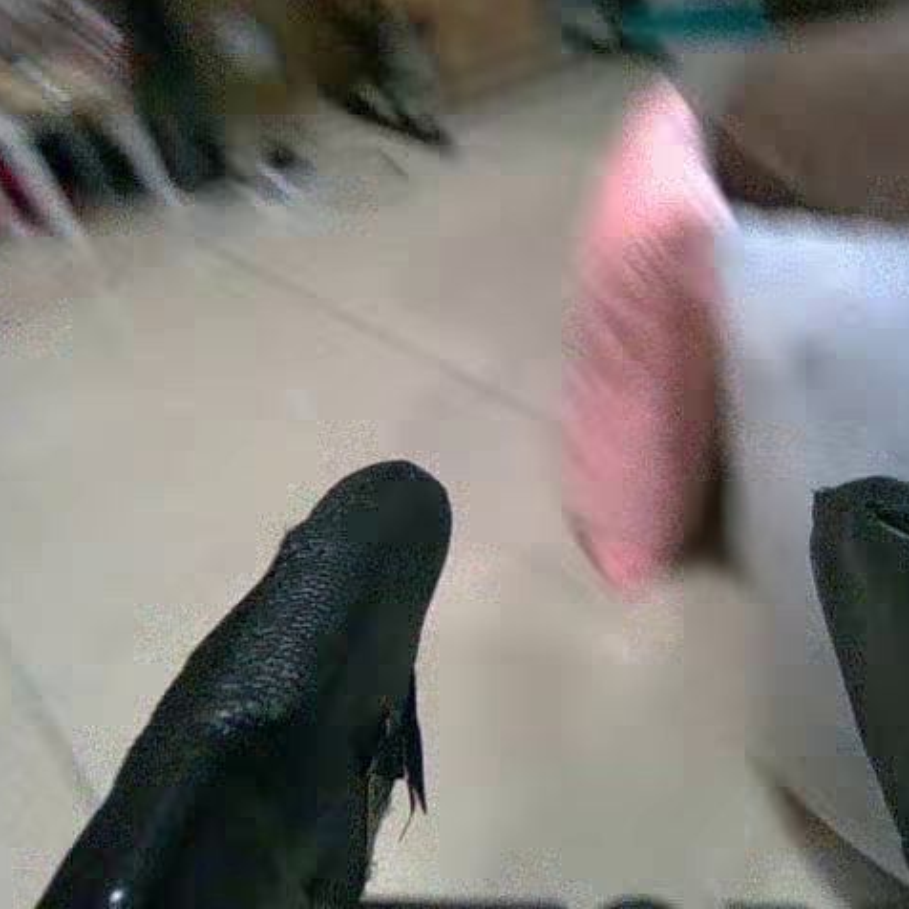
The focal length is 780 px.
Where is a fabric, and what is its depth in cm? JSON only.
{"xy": [640, 426], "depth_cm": 61.3}
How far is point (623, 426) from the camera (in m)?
0.617
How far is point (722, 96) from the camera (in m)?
0.542
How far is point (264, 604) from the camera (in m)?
0.066
